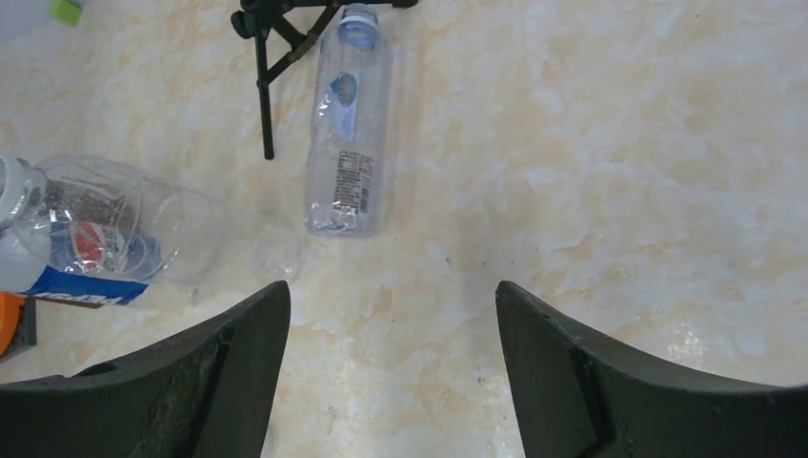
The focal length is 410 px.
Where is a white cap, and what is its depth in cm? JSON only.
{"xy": [15, 174], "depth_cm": 17.0}
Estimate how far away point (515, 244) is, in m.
0.280
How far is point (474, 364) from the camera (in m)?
0.275
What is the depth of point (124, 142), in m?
0.468
